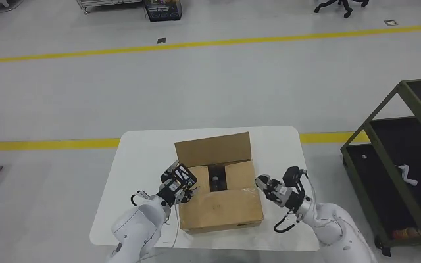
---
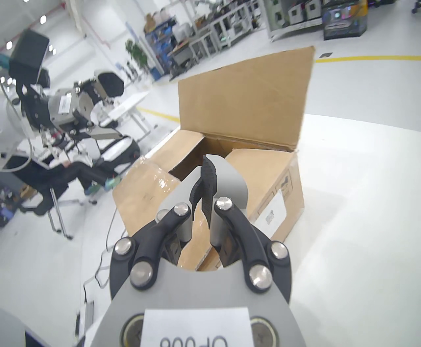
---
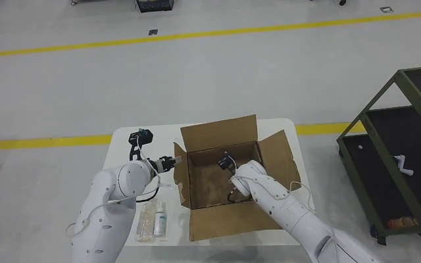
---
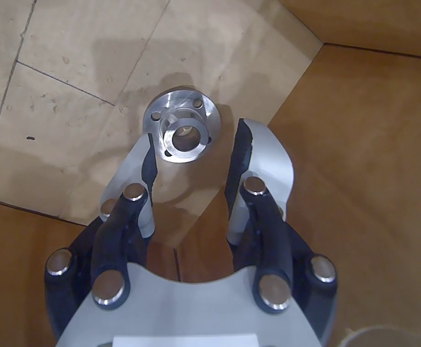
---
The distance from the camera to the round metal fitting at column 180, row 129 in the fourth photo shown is 159 millimeters.
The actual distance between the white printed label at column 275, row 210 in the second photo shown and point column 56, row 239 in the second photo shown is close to 2746 millimeters.
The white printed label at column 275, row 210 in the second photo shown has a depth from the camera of 212 millimeters.
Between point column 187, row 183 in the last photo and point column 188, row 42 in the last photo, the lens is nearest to point column 188, row 42 in the last photo.
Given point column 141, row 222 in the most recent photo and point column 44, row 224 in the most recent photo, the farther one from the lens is point column 44, row 224 in the most recent photo.
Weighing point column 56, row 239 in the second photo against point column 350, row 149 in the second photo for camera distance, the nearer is point column 350, row 149 in the second photo.
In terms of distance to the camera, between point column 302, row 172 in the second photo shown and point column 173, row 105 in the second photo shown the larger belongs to point column 173, row 105 in the second photo shown.
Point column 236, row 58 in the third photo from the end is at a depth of 2832 millimeters.
